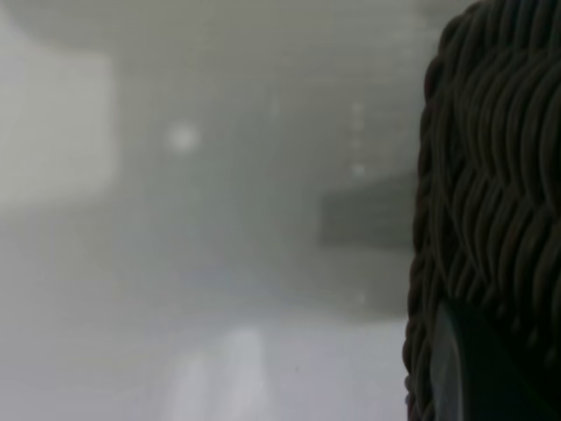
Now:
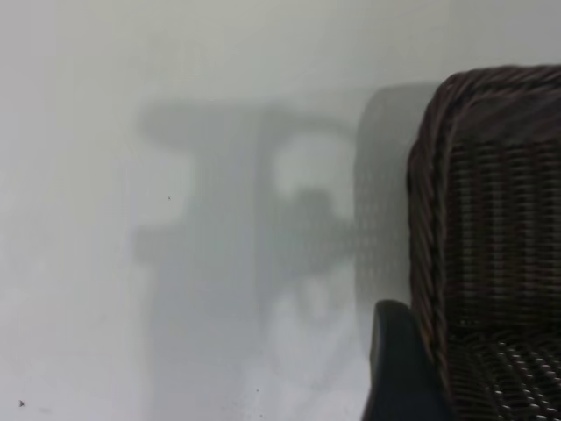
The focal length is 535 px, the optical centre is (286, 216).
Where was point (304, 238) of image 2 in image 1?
[191, 230]
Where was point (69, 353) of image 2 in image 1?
out of view
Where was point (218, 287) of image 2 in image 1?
[19, 332]
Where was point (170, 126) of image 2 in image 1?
out of view
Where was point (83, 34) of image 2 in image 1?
out of view
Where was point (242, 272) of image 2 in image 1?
[67, 301]
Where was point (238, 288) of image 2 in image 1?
[62, 332]
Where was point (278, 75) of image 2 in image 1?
out of view
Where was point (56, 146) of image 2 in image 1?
out of view
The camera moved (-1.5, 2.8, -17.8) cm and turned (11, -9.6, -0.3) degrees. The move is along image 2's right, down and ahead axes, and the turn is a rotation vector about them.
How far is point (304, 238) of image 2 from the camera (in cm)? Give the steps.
In image 1: (191, 230)
Lens distortion: small
Corrected for the turn = (191, 230) rotated by (-11, 9.6, 0.3) degrees = (280, 334)
Shift in y = 334 - 238 = 96 px
Pixels from centre = 334 - 216 = 118 px
Depth = (focal length * move down - pixels from centre * move ahead) / shift = (535 * 2.8 - 118 * (-17.8)) / 96 = (1498 - (-2100.4)) / 96 = 3598.4 / 96 = 37.5 cm
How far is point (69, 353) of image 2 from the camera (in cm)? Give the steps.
In image 1: out of view, so can't triangulate
Depth by eye ≈ 35.7 cm
